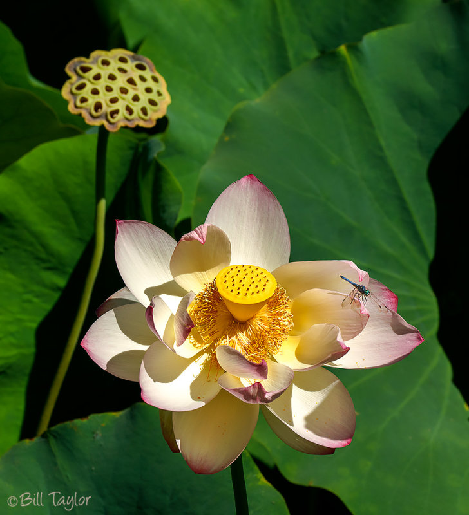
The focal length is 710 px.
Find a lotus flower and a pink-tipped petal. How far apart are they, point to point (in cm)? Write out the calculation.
Lotus flower: pixel (241, 332), depth ≈ 49.7 cm
Pink-tipped petal: pixel (252, 224), depth ≈ 49.2 cm
Offset in the image plane ≈ 7.6 cm
Depth offset = 49.7 - 49.2 = 0.5 cm
Straight-line distance = √(offset in the image plane² + depth offset²) = √(7.6² + 0.5²) = 7.6 cm
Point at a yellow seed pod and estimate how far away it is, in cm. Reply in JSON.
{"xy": [116, 89], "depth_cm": 54.2}
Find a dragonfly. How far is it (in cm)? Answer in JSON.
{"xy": [362, 295], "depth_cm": 46.0}
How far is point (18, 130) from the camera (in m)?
0.689
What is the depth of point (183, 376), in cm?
46.1
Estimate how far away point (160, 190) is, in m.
0.642
